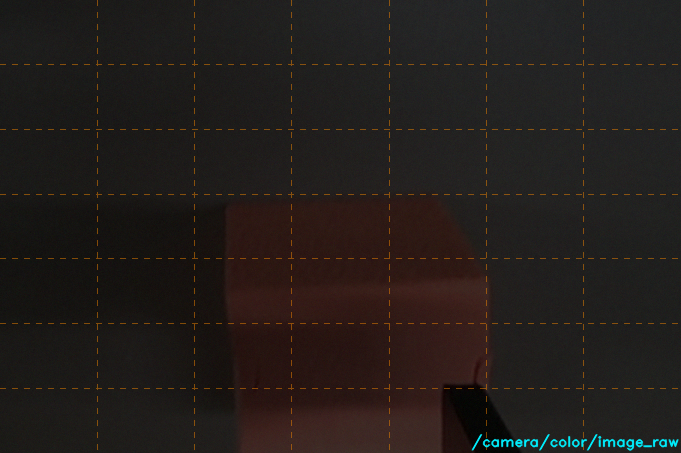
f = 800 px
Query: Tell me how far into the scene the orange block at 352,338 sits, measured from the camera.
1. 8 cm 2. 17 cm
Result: 2
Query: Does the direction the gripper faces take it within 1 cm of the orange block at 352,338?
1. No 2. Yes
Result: 1
